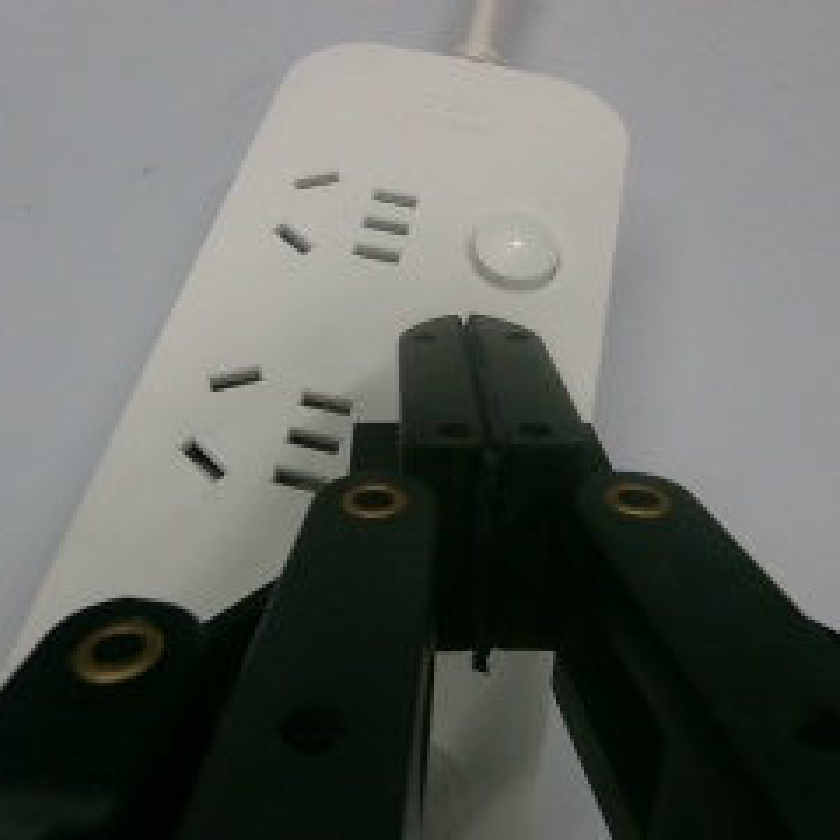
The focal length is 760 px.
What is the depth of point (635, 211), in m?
0.181
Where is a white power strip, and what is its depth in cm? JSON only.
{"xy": [421, 204], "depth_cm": 13.7}
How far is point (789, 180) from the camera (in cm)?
18.7
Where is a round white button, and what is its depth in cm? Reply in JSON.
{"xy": [516, 246], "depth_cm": 13.2}
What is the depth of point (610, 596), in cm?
6.9
